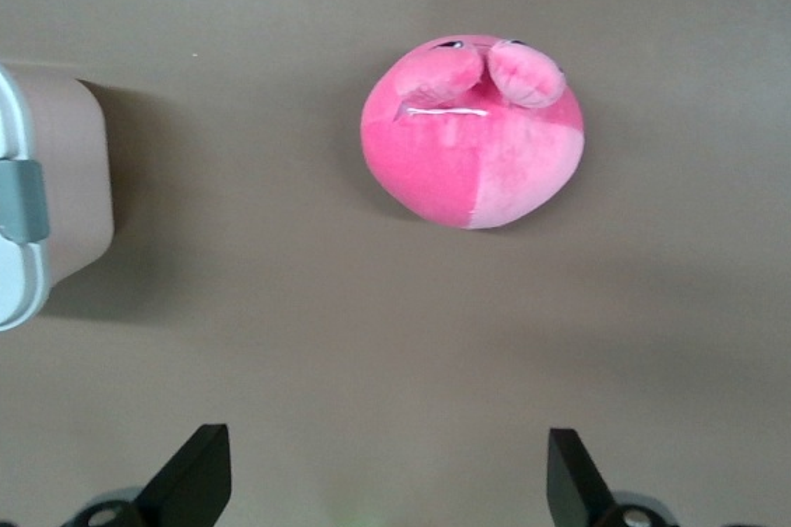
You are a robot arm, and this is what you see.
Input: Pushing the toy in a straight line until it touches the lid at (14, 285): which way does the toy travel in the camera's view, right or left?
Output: left
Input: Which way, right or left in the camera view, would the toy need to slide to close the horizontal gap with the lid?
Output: left
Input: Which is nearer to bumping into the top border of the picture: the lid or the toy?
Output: the toy
